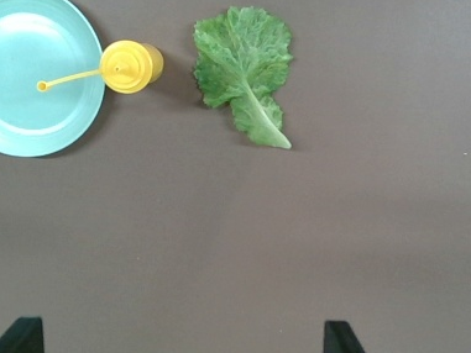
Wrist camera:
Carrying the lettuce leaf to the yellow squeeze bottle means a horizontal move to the left in the frame.
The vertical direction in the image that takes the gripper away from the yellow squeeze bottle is down.
